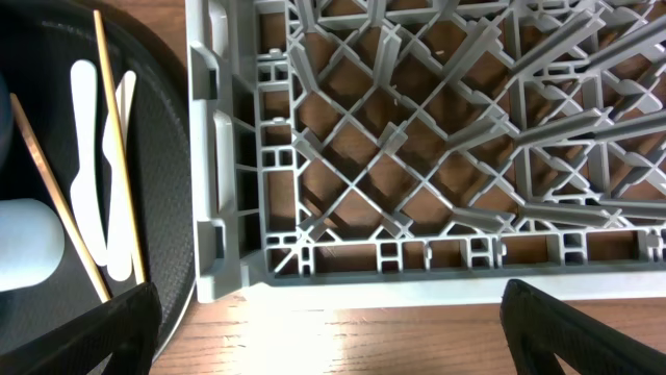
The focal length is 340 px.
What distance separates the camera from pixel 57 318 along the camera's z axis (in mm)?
287

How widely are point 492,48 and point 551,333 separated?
0.784 ft

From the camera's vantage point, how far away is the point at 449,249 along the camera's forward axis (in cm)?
26.8

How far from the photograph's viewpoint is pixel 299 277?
10.32 inches

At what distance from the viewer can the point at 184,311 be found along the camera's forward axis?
0.894 ft

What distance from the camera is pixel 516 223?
254 mm

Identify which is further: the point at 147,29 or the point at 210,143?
the point at 147,29

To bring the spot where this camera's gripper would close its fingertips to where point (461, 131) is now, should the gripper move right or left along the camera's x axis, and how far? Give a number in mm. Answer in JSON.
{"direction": "right", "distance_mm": 88}

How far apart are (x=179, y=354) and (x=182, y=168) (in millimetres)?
161

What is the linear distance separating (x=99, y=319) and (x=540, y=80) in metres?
0.298

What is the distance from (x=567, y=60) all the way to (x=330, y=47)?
0.182 metres

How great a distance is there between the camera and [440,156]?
26.7 centimetres

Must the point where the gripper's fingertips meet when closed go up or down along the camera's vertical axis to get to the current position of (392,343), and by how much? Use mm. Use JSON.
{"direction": "down", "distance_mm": 95}

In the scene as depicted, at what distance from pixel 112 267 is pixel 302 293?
0.167 metres

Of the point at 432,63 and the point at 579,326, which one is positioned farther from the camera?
the point at 432,63

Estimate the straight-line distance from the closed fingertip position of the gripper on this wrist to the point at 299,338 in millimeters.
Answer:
211

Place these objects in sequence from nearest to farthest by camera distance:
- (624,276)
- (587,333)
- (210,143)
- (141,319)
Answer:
(587,333)
(141,319)
(210,143)
(624,276)

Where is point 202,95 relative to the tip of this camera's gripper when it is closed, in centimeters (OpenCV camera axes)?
(-7.3, -8.6, 9.7)

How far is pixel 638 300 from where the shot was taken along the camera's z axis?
0.847 feet

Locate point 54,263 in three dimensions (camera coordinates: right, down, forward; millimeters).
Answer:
(-233, 65, 283)

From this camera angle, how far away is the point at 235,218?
0.716 feet

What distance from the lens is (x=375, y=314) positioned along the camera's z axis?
0.915ft

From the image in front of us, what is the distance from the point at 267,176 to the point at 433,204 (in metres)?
0.136

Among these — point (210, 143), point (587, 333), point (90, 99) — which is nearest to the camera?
point (587, 333)

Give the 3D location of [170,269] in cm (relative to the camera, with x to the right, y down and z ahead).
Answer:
(-13.3, 7.0, 28.1)

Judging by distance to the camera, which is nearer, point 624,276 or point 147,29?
point 624,276

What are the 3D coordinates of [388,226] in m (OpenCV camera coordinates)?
(0.040, 0.028, 0.231)
